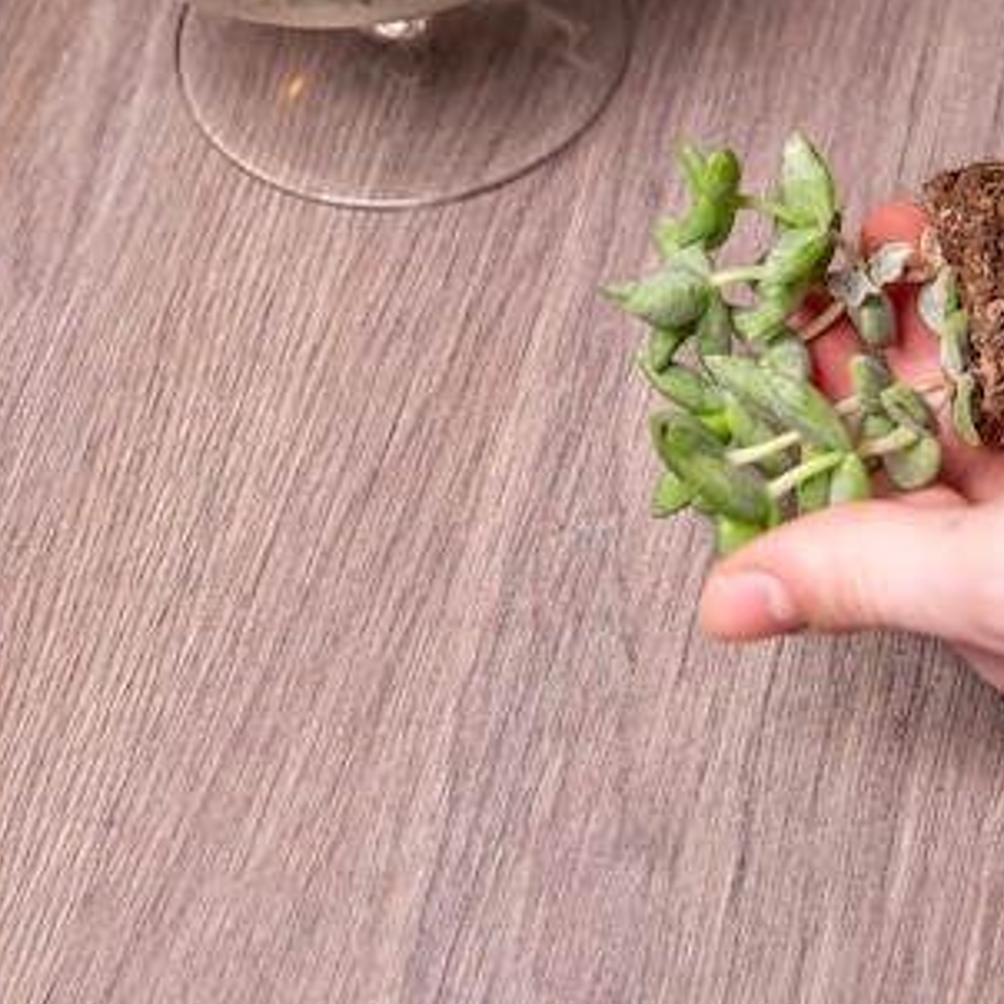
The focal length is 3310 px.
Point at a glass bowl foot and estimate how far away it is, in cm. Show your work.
Location: (413, 88)
Endpoints: (201, 127), (629, 48)
Size in the image = √((629 - 201)² + (127 - 48)²) = 435 px
Physical size ≈ 9.3 cm
Depth = focal length × physical size / size in the image = 3310 × 9.3 / 435 = 70.8 cm
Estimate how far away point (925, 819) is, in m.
0.614
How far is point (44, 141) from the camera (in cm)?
69.8
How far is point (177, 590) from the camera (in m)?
0.640
